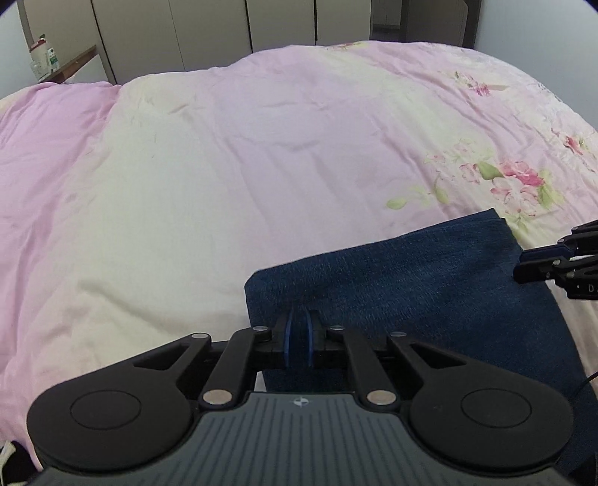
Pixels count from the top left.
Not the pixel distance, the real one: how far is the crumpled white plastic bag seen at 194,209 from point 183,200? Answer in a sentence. This image doesn't seem to have a crumpled white plastic bag in it.
Estimate how far from the lens point 147,236 is. Answer in a sentence. Relative to the camera, point 147,236 sits at a depth of 10.3 inches.
For this image, determine the depth of the pants seen at 410,295. Answer in a sentence. In camera coordinates, the pants seen at 410,295 have a depth of 7.3 inches.
